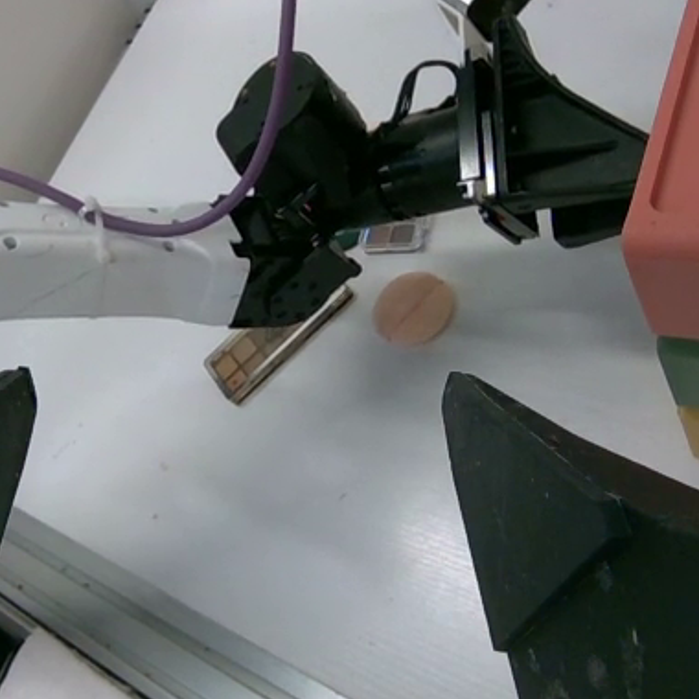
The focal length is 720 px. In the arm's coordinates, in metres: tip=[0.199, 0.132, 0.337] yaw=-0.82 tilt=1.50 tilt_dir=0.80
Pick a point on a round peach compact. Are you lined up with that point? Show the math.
Round peach compact: pixel (416, 308)
Going straight down, the gripper lands at: (588, 638)
Error right in the picture ≈ -0.063 m
Error up in the picture ≈ 0.223 m
Picture right, in the arm's axes = (cos(yaw), sin(yaw)) = (cos(-0.82), sin(-0.82)) = (0.682, -0.731)
Picture up, in the arm's axes = (-sin(yaw), cos(yaw)) = (0.731, 0.682)
Move = error right · picture right + error up · picture up = -0.063 · (0.682, -0.731) + 0.223 · (0.731, 0.682) = (0.120, 0.198) m
New position = tip + move = (0.199, 0.132) + (0.120, 0.198) = (0.319, 0.330) m
Distance to move = √(0.120² + 0.198²) = 0.232 m
Lined up (within 0.02 m)? 0.232 ≥ 0.02, so no
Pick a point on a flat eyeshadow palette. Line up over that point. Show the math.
Flat eyeshadow palette: pixel (263, 354)
Going straight down, the gripper lands at: (588, 638)
Error right in the picture ≈ -0.192 m
Error up in the picture ≈ 0.225 m
Picture right, in the arm's axes = (cos(yaw), sin(yaw)) = (cos(-0.82), sin(-0.82)) = (0.682, -0.731)
Picture up, in the arm's axes = (-sin(yaw), cos(yaw)) = (0.731, 0.682)
Move = error right · picture right + error up · picture up = -0.192 · (0.682, -0.731) + 0.225 · (0.731, 0.682) = (0.034, 0.294) m
New position = tip + move = (0.199, 0.132) + (0.034, 0.294) = (0.233, 0.426) m
Distance to move = √(0.034² + 0.294²) = 0.296 m
Lined up before moving (within 0.02 m)? 0.296 ≥ 0.02, so no
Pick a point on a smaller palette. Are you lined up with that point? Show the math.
Smaller palette: pixel (398, 238)
Going straight down, the gripper lands at: (588, 638)
Error right in the picture ≈ -0.070 m
Error up in the picture ≈ 0.291 m
Picture right, in the arm's axes = (cos(yaw), sin(yaw)) = (cos(-0.82), sin(-0.82)) = (0.682, -0.731)
Picture up, in the arm's axes = (-sin(yaw), cos(yaw)) = (0.731, 0.682)
Move = error right · picture right + error up · picture up = -0.070 · (0.682, -0.731) + 0.291 · (0.731, 0.682) = (0.165, 0.250) m
New position = tip + move = (0.199, 0.132) + (0.165, 0.250) = (0.364, 0.382) m
Distance to move = √(0.165² + 0.250²) = 0.300 m
Lined up (within 0.02 m)? 0.300 ≥ 0.02, so no
